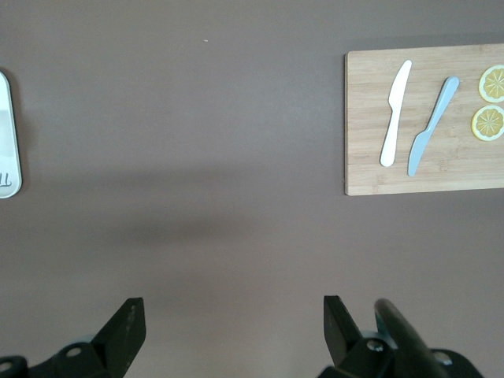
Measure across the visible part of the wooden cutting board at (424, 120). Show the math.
Physical span ≈ 23.6 cm
Opposite edges: (421, 48), (428, 190)
Apparent span = √((428 − 421)² + (190 − 48)²) = 142 px
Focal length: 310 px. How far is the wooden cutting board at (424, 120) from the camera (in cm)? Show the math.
Depth = focal length × physical span / apparent span = 310 × 23.6 / 142 = 51.5 cm
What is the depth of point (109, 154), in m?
0.52
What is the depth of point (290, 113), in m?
0.51
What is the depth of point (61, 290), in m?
0.57
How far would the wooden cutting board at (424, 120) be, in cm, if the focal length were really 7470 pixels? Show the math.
Depth = focal length × physical span / apparent span = 7470 × 23.6 / 142 = 1241.5 cm
